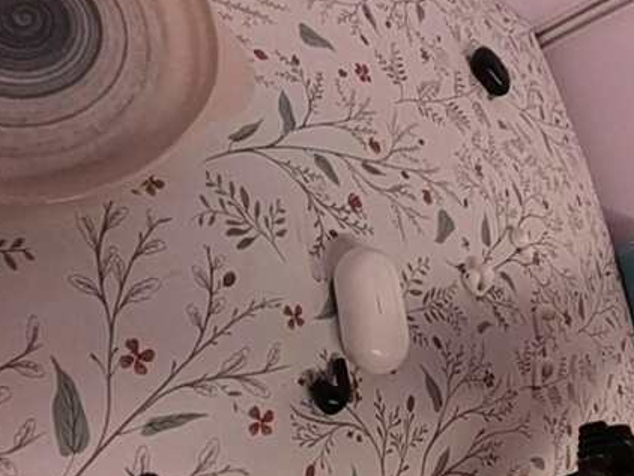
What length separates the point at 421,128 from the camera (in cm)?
38.2

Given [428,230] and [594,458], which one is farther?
[428,230]

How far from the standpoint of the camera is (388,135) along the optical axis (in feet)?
1.14

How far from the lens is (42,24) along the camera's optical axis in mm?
189

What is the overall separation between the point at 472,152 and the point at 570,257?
192mm

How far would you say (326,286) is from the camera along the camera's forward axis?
0.874ft

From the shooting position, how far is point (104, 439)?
16.9 cm

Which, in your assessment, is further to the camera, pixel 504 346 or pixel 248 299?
pixel 504 346

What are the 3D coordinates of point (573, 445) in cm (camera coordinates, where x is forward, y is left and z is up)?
(39.9, -23.0, -19.0)

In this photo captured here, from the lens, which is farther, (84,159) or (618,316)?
(618,316)

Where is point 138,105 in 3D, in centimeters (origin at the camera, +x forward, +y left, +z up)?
(21.2, 7.9, 5.8)

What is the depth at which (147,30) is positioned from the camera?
0.742 ft

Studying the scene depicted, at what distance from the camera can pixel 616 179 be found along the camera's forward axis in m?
0.69

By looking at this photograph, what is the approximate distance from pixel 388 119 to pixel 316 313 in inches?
6.45

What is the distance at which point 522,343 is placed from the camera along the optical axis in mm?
384

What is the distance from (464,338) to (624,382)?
359 millimetres

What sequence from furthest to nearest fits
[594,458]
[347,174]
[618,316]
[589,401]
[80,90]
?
[618,316]
[589,401]
[347,174]
[80,90]
[594,458]

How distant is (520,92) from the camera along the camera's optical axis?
57.3cm

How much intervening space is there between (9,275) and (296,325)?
134mm

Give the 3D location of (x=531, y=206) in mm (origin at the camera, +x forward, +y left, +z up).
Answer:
(479, -212, 32)

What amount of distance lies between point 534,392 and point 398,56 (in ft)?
0.97

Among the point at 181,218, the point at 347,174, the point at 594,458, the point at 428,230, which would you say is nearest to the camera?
the point at 594,458

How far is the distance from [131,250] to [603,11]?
2.612 ft
